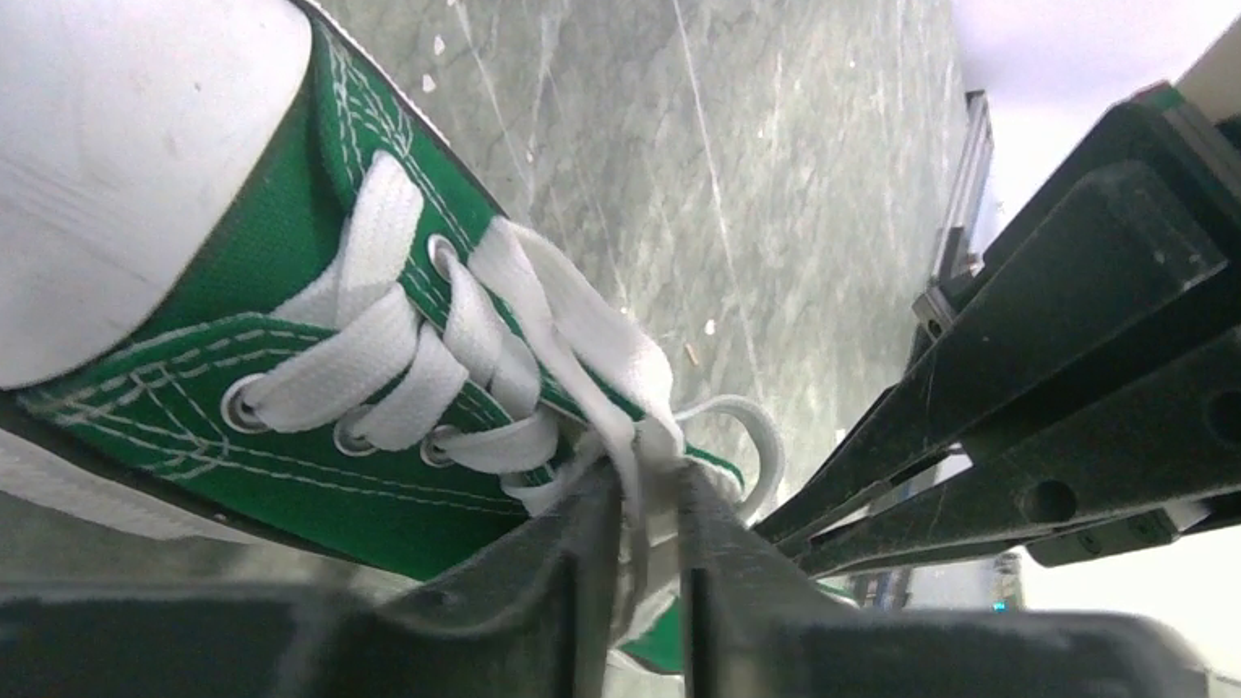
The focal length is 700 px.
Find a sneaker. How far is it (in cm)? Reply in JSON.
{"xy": [312, 361], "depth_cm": 9.9}
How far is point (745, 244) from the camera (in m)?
0.307
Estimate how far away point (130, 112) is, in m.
0.086
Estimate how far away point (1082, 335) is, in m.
0.115
